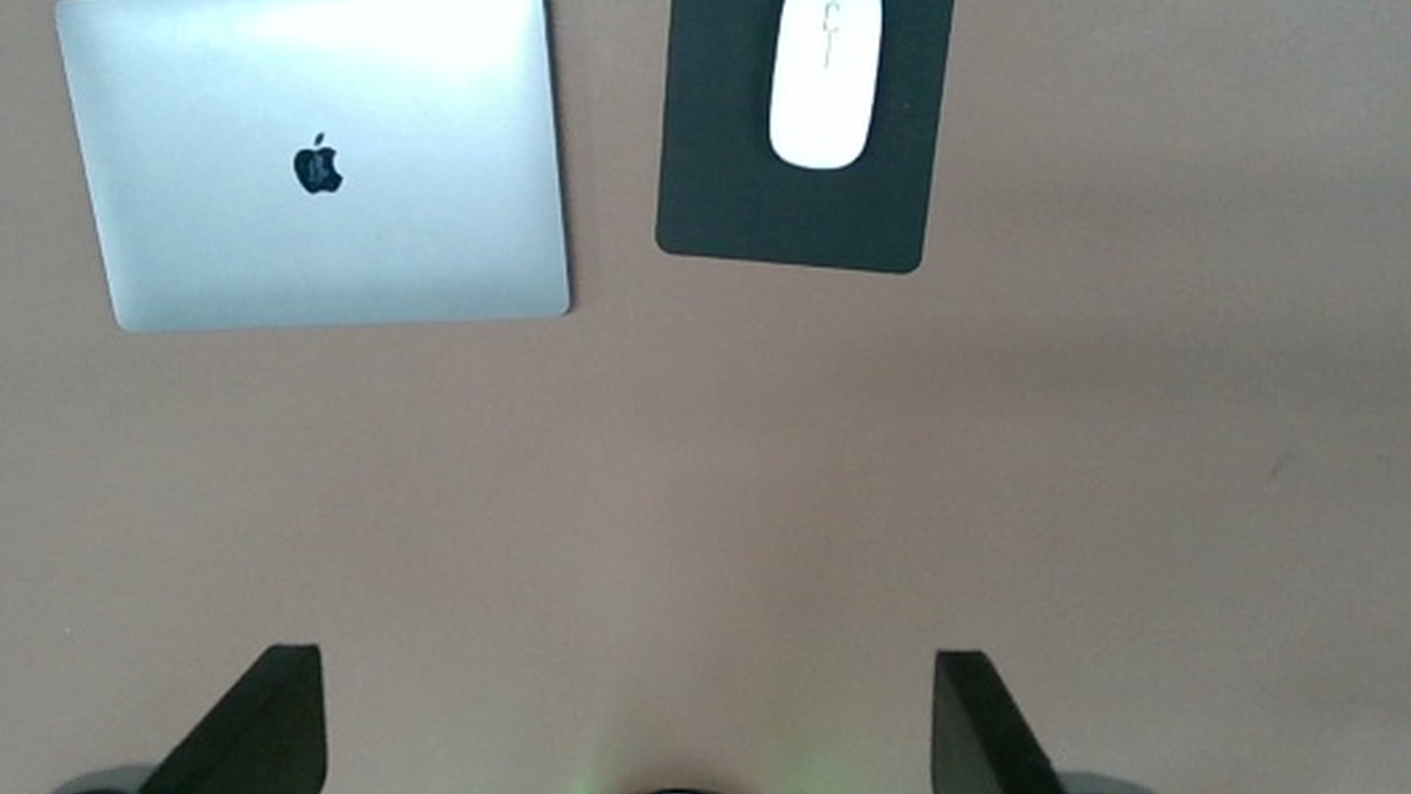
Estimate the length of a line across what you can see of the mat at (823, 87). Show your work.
True span ≈ 16.4 cm
Opposite edges: (667, 77), (942, 96)
Span in pixels = √((942 - 667)² + (96 - 77)²) = 276 px
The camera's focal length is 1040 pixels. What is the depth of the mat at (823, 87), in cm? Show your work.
Depth = focal length · true span / span in pixels = 1040 · 16.4 / 276 = 61.8 cm
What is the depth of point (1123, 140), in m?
0.61
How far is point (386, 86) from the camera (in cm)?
62.8
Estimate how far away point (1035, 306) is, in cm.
64.2
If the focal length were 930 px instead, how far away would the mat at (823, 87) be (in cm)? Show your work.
Depth = focal length · true span / span in pixels = 930 · 16.4 / 276 = 55.3 cm
